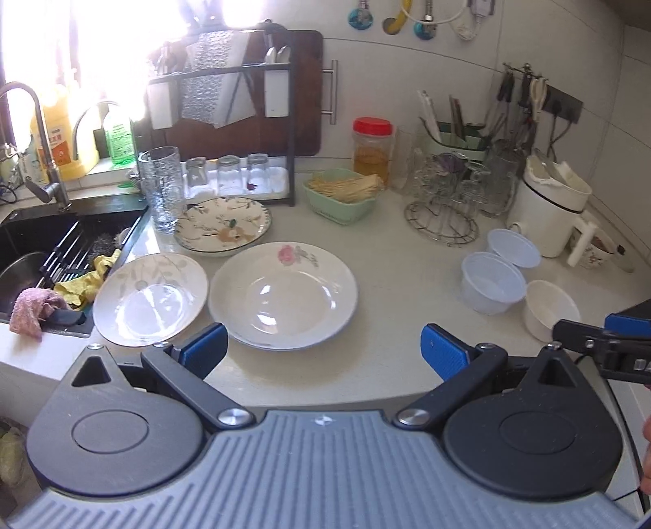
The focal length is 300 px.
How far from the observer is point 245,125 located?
59.7 centimetres

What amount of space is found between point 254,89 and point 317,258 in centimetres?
33.1

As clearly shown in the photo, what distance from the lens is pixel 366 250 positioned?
533 mm

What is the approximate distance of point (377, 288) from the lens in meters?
0.460

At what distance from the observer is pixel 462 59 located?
59.1 centimetres

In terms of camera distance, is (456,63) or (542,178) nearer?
(542,178)

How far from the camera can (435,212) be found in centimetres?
64.5

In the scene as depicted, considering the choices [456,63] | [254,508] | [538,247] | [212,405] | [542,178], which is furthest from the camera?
[456,63]

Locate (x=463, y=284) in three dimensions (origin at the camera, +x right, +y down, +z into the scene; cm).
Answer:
(21.5, 4.6, 44.1)

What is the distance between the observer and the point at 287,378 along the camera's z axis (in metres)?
0.334

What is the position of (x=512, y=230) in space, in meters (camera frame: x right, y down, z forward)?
(0.405, -0.053, 0.569)

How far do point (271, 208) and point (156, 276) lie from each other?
279 millimetres

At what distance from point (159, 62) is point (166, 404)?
59.1 cm

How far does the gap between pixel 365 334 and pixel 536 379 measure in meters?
0.333

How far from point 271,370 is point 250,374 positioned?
0.085ft

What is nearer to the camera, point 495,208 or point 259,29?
point 259,29

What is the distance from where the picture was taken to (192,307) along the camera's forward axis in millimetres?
383

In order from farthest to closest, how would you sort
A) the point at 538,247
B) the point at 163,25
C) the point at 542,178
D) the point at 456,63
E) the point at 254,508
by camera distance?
the point at 456,63 > the point at 538,247 > the point at 542,178 > the point at 163,25 > the point at 254,508

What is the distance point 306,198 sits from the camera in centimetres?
65.8

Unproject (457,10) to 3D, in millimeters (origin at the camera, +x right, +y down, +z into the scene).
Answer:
(319, -590, 503)

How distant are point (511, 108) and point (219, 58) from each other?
27.68 inches

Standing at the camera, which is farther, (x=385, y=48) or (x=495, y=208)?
(x=495, y=208)

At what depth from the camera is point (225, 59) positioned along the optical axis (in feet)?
1.422
